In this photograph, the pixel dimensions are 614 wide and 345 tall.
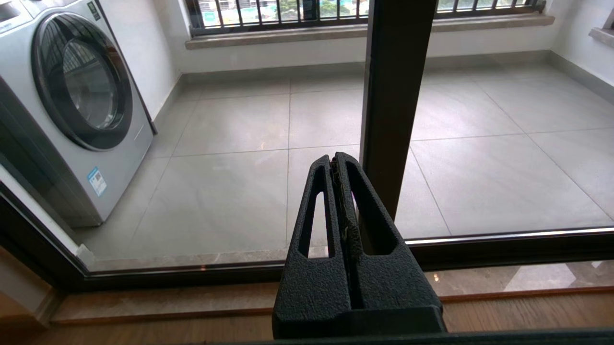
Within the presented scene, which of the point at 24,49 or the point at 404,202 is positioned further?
the point at 404,202

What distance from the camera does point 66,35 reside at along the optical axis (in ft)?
3.175

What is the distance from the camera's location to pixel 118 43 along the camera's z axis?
131.3 centimetres

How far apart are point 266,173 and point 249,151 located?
17.8 cm

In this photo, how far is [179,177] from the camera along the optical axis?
4.808 ft

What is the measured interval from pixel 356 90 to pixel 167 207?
3.977 feet

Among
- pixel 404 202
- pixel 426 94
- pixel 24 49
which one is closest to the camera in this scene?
pixel 24 49

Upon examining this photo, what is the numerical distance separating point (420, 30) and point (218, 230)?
104.0cm

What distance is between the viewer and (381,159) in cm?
67.2

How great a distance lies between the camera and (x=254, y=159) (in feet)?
4.972

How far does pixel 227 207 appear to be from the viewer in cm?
132.8

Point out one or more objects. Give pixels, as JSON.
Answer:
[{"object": "floor track", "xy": [192, 273]}]

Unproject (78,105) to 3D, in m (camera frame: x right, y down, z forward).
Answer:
(-0.772, -0.234, 1.030)

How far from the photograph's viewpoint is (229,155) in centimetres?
154.0

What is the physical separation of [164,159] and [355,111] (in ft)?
3.391

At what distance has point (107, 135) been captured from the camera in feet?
3.837

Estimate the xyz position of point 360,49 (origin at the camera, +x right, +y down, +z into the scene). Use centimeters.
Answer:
(34.2, -84.3, 206.9)
